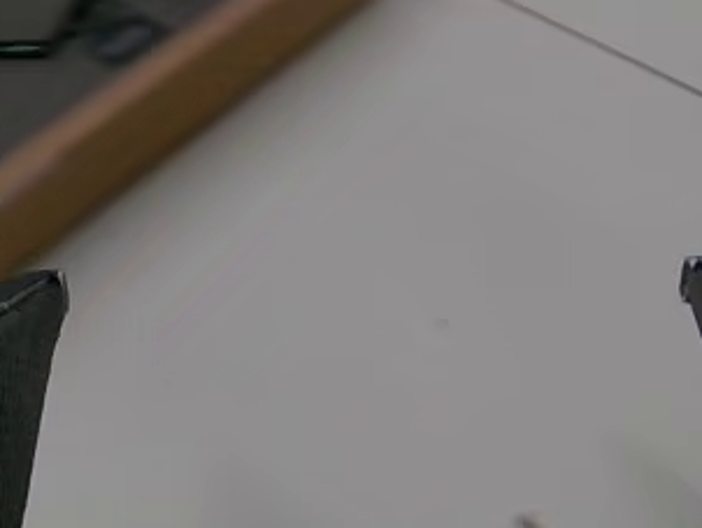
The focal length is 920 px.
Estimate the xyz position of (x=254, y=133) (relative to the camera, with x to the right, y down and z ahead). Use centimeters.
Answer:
(-2.4, -3.3, 22.8)

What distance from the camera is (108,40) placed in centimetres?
21.7

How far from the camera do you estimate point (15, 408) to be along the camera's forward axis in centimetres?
8.4

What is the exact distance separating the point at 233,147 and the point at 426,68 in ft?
0.180

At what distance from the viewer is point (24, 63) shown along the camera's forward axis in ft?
0.703

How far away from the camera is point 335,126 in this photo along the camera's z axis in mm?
228

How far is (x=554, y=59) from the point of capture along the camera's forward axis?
0.778 feet

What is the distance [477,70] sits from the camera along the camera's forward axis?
0.776 ft

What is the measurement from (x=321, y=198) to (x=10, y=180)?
0.230ft

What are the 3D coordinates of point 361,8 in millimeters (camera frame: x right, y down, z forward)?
(3, -71, 252)

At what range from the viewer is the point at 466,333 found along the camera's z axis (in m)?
0.190

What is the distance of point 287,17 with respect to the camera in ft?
0.756

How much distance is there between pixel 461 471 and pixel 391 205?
0.066m

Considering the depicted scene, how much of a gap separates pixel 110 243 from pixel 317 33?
8.1 cm

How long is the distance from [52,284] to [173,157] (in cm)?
13.0

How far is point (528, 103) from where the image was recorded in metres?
0.229

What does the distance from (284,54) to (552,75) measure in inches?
2.70

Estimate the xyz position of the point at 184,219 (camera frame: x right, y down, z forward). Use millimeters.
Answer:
(-39, -10, 213)
